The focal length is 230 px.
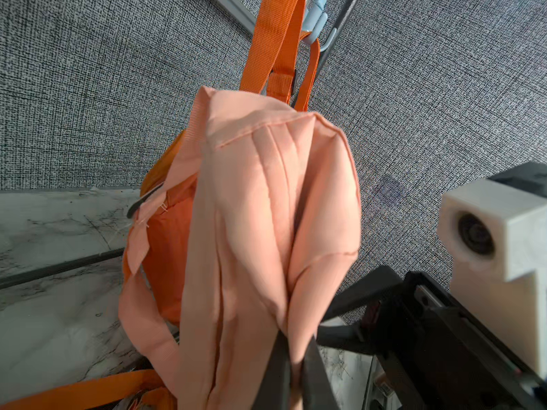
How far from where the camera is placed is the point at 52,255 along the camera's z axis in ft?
1.24

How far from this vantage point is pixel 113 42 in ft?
1.43

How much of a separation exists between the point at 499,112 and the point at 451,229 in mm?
588

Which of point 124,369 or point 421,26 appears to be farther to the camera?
point 421,26

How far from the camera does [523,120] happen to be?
17.66 inches

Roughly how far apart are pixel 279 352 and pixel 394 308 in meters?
0.11

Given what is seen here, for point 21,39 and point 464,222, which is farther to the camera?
point 21,39

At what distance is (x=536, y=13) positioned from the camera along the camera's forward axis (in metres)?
0.43

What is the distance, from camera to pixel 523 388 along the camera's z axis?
0.263ft

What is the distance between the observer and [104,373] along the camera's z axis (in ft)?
0.99

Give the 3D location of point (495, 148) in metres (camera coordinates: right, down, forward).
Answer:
(0.494, -0.119, 0.475)

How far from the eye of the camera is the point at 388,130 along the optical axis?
1.895 feet

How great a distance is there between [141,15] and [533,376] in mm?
626

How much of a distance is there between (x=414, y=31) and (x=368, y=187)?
1.190 feet

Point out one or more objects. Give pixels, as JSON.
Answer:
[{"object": "strap", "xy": [142, 309]}]

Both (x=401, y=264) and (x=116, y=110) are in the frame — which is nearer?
(x=116, y=110)

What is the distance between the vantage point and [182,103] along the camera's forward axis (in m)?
0.60

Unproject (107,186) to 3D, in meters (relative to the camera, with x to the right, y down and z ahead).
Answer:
(-0.389, -0.041, 0.574)
